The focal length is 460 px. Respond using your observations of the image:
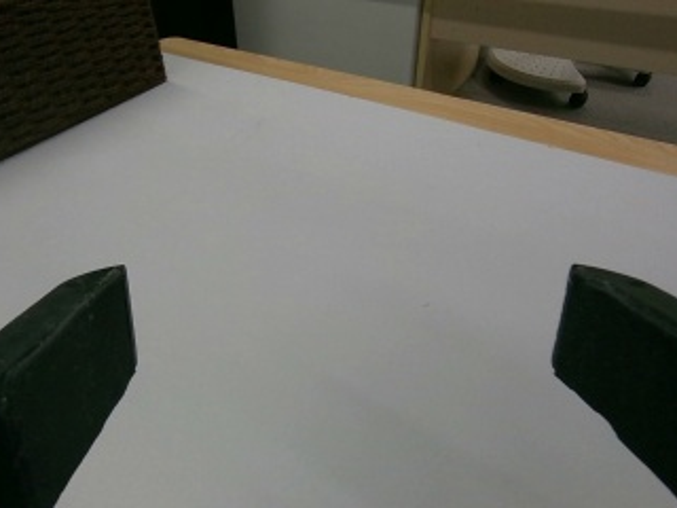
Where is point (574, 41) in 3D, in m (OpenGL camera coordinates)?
(0.614, 0.557, -1.251)

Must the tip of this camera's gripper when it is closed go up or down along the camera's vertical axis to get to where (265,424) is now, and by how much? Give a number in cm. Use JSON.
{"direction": "down", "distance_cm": 7.3}

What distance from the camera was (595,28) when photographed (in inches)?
47.87

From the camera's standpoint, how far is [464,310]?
0.884ft

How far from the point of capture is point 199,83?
0.512m

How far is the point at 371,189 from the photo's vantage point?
358 mm

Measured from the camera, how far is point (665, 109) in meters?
1.616

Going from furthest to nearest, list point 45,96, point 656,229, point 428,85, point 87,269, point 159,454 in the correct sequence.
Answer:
point 428,85
point 45,96
point 656,229
point 87,269
point 159,454

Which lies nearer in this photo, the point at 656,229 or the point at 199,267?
the point at 199,267

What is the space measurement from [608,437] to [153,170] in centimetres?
36.0

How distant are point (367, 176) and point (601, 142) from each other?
0.707ft

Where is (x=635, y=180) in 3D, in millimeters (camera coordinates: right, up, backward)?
(222, 55, -362)

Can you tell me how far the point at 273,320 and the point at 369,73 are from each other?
1427 mm

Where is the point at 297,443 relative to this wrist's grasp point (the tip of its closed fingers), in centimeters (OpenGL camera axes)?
(-1.9, -7.9, -9.8)

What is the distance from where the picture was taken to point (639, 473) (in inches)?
8.03

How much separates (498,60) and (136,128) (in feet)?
5.278

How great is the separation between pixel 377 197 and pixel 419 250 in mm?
64

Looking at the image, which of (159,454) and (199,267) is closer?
(159,454)

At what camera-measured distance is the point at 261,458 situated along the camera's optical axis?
0.205 m

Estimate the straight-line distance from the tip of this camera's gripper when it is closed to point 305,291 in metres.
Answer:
0.169

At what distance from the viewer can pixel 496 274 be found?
0.291 metres

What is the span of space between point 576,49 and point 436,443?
4.435ft

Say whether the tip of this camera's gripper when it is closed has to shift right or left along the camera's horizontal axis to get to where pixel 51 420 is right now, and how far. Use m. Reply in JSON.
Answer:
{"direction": "left", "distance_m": 0.042}

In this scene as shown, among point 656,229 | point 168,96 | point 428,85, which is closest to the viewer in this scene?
point 656,229

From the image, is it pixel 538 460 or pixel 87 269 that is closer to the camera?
pixel 538 460

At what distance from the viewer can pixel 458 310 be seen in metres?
0.269

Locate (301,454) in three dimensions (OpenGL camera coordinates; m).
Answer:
(-0.017, -0.091, -0.207)
